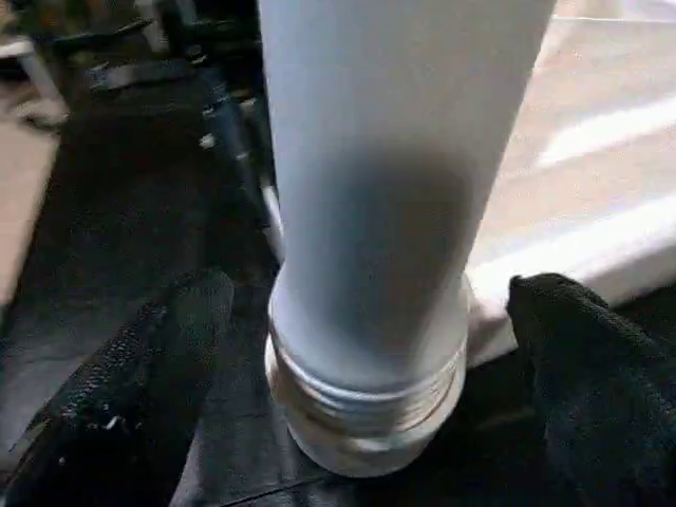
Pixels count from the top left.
Does the spot at pixel 209,421 sit beyond the 40 centimetres mark from the camera? (Y/N)
Answer:
N
